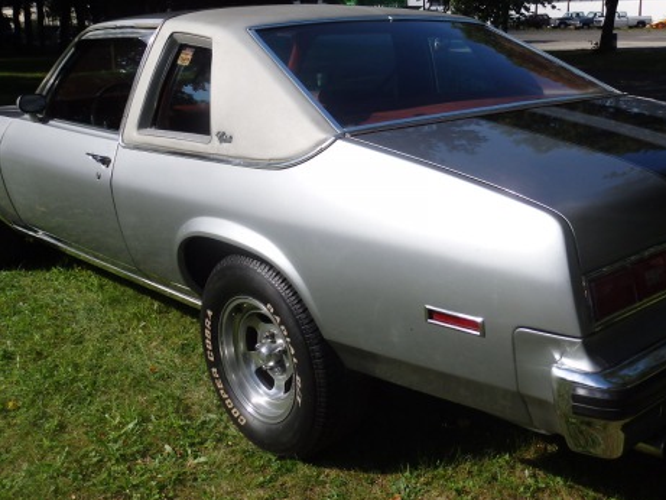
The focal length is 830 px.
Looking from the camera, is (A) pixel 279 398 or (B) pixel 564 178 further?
(A) pixel 279 398

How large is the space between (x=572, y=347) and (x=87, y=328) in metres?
3.08

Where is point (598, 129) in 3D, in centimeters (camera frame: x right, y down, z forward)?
(95, -43, 291)

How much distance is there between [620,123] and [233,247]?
5.00 feet

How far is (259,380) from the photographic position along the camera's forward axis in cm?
333

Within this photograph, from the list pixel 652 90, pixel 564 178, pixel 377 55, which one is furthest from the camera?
pixel 652 90

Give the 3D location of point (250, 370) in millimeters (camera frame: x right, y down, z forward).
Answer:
(-321, 472, 3325)

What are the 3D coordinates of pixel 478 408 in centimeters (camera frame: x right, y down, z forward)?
(43, 47, 247)

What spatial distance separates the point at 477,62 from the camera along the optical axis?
11.7ft

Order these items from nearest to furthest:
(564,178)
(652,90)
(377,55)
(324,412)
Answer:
(564,178) < (324,412) < (377,55) < (652,90)

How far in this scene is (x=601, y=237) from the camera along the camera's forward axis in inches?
88.5

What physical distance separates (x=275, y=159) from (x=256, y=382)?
93 cm

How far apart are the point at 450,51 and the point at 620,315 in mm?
1731

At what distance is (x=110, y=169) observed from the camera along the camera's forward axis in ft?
12.6

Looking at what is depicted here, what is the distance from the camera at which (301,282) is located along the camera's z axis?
2.81 m

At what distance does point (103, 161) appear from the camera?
3879 mm

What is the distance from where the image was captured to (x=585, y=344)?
2.18m

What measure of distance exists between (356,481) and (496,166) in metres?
1.29

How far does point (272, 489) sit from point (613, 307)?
4.77 ft

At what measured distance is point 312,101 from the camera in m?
2.98

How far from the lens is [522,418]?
2.37 m

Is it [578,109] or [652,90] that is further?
[652,90]
